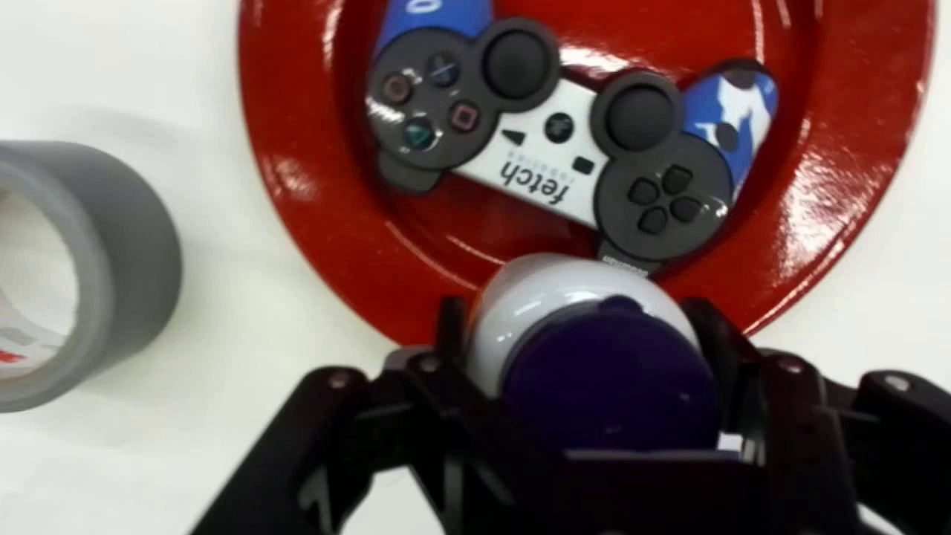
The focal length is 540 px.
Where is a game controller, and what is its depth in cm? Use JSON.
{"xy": [628, 157], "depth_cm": 19.5}
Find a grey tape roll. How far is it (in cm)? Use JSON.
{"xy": [97, 201], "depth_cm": 20.9}
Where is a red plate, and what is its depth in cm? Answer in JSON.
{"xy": [401, 250], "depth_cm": 22.6}
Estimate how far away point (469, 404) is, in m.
0.099
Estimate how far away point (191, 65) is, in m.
0.234
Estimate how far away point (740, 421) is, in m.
0.133
